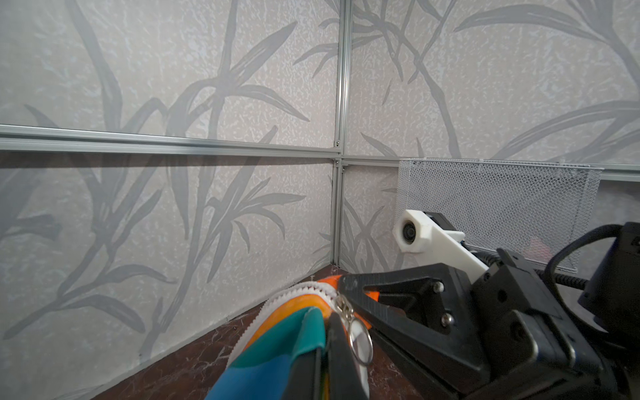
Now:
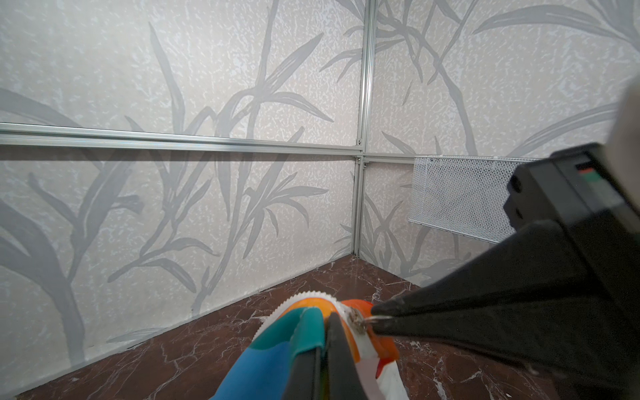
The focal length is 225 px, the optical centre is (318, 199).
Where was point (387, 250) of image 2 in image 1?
[369, 258]
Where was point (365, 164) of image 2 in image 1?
[344, 167]
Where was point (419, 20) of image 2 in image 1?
[398, 15]
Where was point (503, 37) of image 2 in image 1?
[485, 36]
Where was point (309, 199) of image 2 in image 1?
[284, 207]
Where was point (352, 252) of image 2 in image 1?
[332, 262]
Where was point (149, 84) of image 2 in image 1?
[64, 64]
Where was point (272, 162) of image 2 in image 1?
[241, 167]
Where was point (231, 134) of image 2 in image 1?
[188, 133]
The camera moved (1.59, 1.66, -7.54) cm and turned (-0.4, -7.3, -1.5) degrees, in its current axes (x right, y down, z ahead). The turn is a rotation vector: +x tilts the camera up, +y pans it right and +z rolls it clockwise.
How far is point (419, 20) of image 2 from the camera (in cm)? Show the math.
In image 1: (398, 15)
Lens distortion: small, but non-square pixels can throw off triangulation
Depth ≈ 69.2 cm
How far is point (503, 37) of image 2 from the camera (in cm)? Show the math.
In image 1: (485, 36)
Lens distortion: small, but non-square pixels can throw off triangulation
Depth ≈ 55.3 cm
